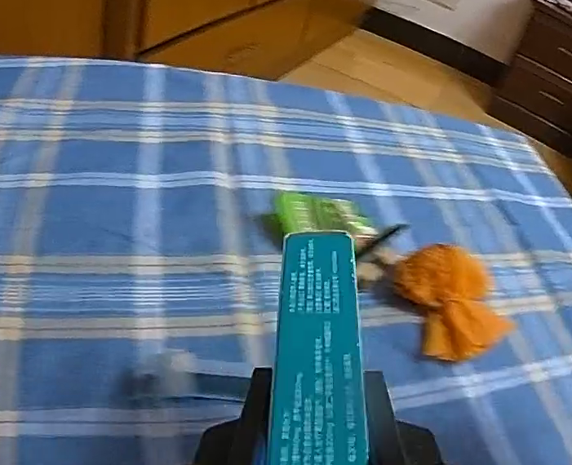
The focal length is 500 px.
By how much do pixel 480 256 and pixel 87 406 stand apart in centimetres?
24.8

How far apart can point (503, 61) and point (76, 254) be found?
220.3cm

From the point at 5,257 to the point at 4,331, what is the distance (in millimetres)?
45

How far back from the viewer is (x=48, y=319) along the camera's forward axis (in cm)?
20.9

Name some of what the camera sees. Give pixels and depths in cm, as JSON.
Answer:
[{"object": "green wrapper", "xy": [323, 210], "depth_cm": 28.8}, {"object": "long teal carton", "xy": [317, 369], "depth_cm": 10.4}, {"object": "table", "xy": [21, 206], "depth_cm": 25.3}]

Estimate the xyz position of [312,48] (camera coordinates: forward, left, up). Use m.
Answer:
(1.704, -0.088, 0.656)

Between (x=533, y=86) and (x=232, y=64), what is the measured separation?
1.176 m

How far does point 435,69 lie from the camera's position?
2.041 meters

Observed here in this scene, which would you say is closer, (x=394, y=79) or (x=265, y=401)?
(x=265, y=401)

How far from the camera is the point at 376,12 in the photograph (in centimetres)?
212.5

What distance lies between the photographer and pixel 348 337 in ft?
0.366

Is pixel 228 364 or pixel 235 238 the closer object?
pixel 228 364

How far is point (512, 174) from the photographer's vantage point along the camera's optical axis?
402mm

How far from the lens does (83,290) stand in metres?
0.225

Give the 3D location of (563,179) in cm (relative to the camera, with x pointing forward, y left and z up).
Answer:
(160.9, -99.5, 20.1)

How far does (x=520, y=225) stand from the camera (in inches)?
13.50

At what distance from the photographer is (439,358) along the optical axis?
0.235m

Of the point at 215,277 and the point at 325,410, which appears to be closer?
the point at 325,410
